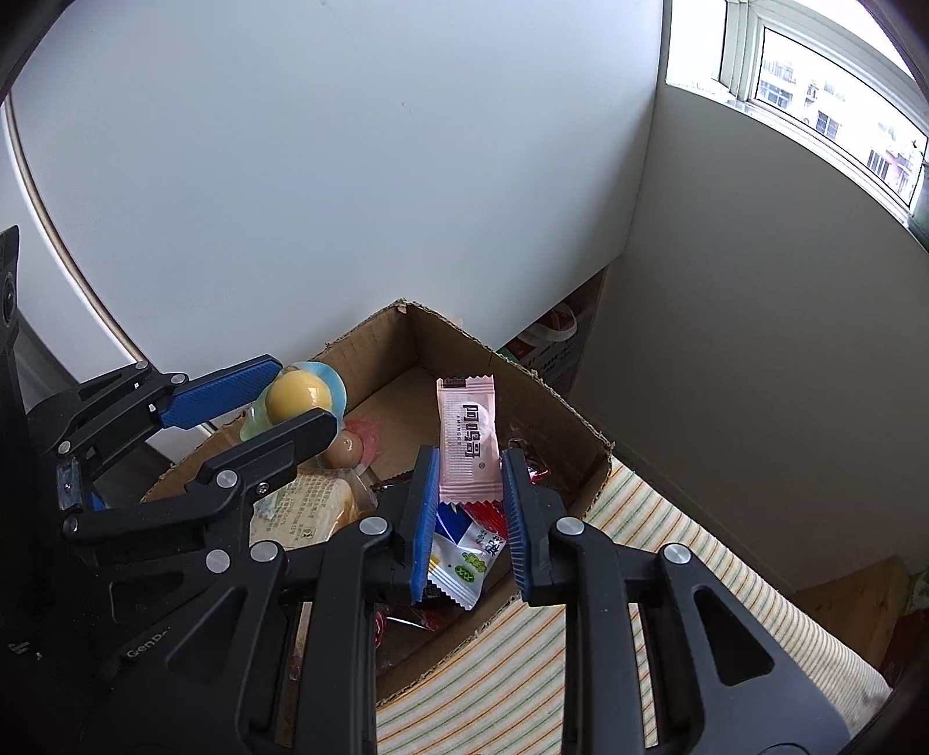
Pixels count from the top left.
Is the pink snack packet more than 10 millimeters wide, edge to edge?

yes

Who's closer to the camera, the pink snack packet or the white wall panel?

the pink snack packet

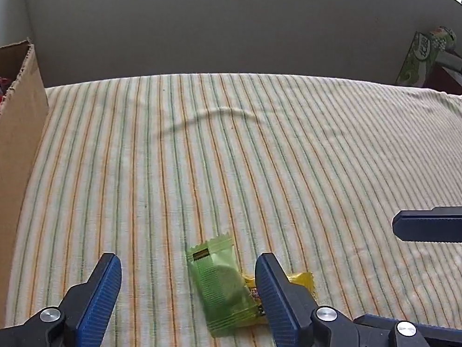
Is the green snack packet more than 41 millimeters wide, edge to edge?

no

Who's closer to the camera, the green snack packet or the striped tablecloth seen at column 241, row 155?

the green snack packet

